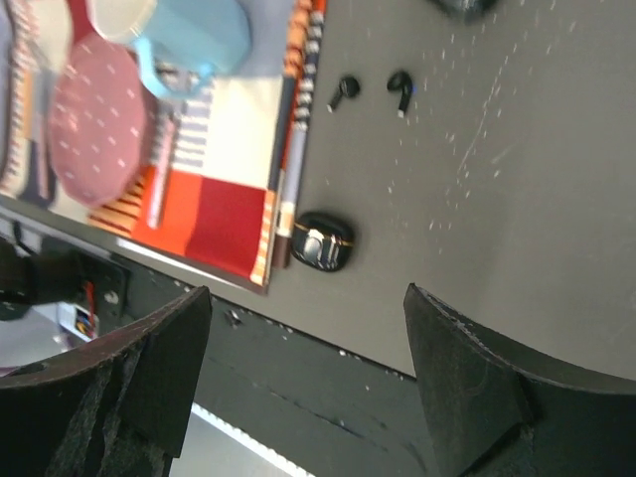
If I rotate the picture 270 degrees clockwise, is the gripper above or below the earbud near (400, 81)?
below
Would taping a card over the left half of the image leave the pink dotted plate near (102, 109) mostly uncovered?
no
